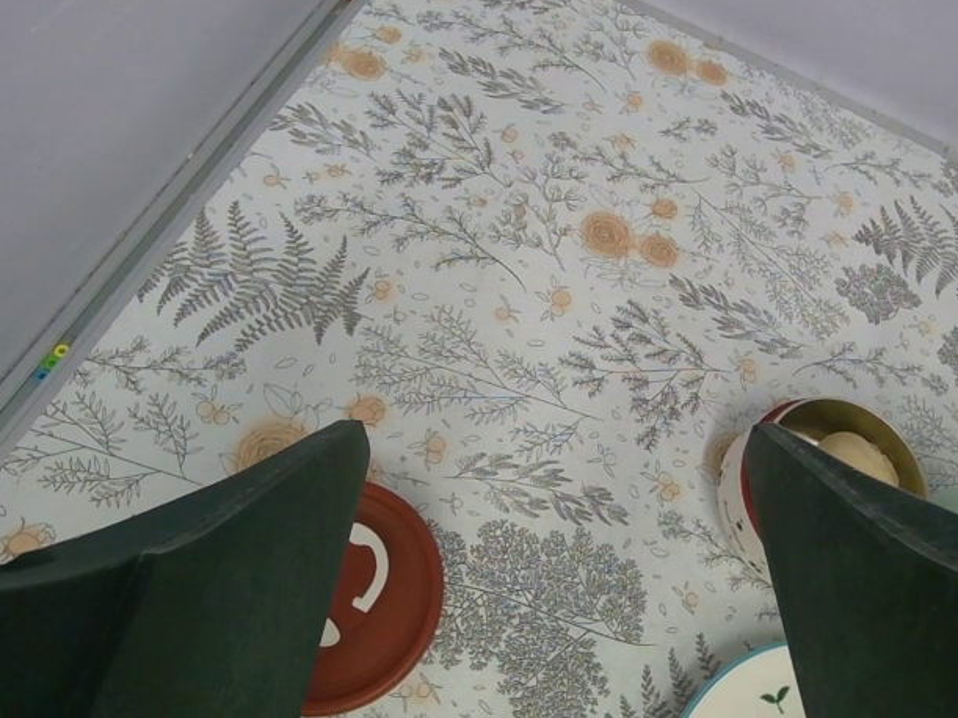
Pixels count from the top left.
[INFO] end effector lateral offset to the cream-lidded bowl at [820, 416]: right by 6.2 in
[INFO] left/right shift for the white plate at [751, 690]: right by 4.1 in
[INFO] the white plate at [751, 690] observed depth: 14.5 in
